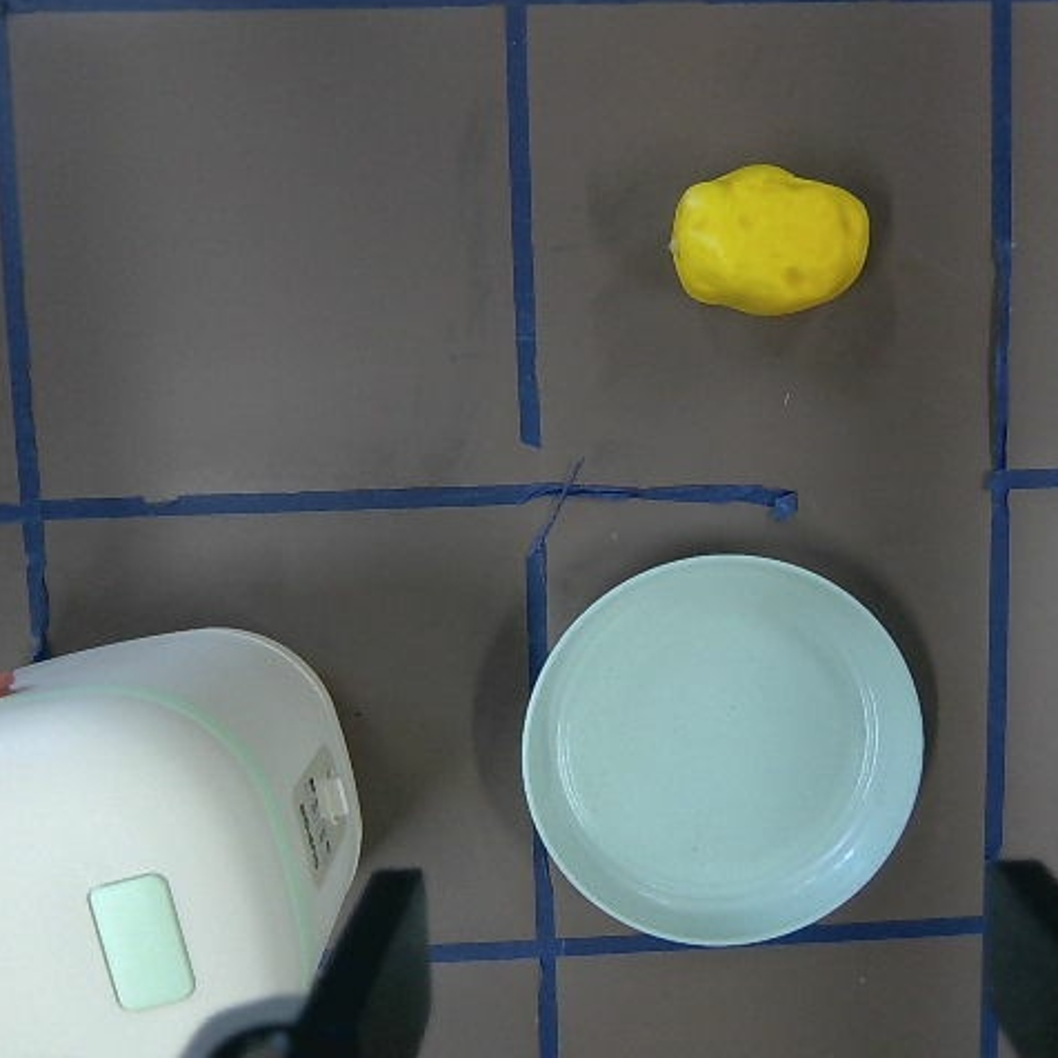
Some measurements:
How far should the jaws open to grab the button at (x=143, y=939)? Answer: Roughly 27 mm
Guess the length of the button at (x=143, y=939). Answer: Roughly 45 mm
